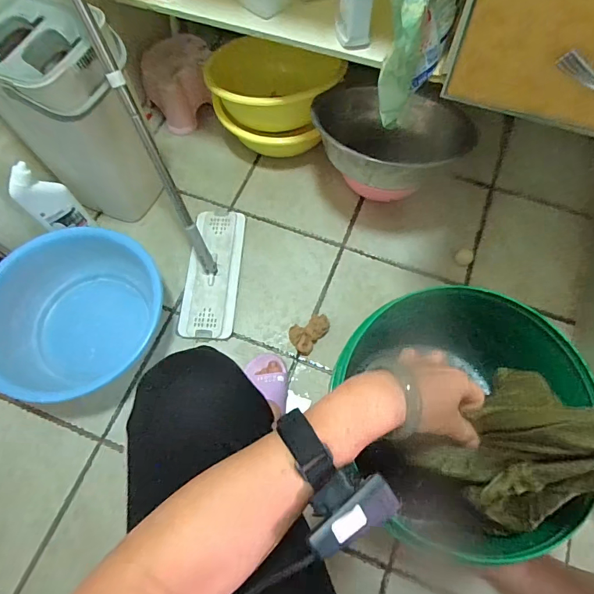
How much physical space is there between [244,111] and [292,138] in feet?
0.46

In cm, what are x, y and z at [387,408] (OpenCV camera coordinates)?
(7.0, 8.7, 29.7)

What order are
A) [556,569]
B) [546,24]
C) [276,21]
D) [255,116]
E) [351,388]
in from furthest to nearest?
[255,116], [276,21], [556,569], [546,24], [351,388]

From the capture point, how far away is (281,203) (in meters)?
1.03

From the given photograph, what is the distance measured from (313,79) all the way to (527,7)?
2.643ft

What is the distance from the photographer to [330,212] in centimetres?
100.4

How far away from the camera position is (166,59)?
1.07 m

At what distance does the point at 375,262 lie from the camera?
945 mm

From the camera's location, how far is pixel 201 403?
0.38 metres

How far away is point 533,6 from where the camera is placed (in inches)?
13.96

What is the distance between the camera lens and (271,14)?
744 mm

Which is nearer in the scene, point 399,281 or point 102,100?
point 102,100

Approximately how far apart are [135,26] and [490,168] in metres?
0.98

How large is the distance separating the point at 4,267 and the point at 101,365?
28.0 cm

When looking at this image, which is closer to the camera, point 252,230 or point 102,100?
point 102,100

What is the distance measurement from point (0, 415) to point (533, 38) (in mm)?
1079

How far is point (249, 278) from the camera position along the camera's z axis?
92.8cm

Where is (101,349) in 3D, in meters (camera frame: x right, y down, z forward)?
(-0.455, 0.124, 0.919)

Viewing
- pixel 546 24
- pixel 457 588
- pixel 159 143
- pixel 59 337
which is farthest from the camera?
pixel 159 143

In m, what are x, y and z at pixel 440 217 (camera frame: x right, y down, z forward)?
(0.359, -0.198, 0.981)

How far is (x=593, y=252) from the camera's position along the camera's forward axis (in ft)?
3.06

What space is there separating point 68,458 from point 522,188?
1.25 metres

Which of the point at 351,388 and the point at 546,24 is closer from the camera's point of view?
the point at 351,388
